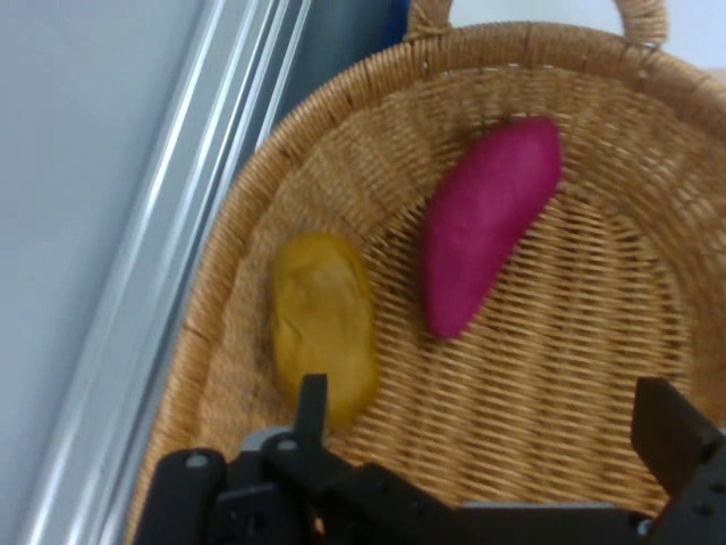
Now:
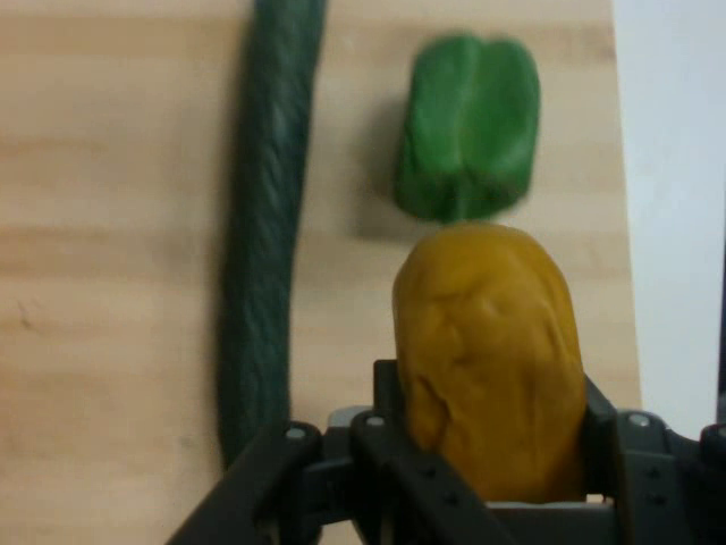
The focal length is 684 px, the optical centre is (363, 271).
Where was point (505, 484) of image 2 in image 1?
out of view
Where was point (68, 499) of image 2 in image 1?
out of view
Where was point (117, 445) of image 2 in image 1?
out of view
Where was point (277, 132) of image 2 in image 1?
out of view
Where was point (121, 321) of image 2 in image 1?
out of view
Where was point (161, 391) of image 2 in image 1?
out of view
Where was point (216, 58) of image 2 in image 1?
out of view
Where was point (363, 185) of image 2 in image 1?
out of view
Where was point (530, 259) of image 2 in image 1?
moved
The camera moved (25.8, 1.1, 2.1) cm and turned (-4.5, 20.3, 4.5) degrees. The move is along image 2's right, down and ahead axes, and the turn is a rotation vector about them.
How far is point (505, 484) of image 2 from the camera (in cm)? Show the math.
Same point in image 1: out of view, so can't triangulate
Estimated depth ≈ 13.4 cm
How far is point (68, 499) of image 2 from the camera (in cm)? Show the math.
Same point in image 1: out of view, so can't triangulate
Estimated depth ≈ 33.2 cm
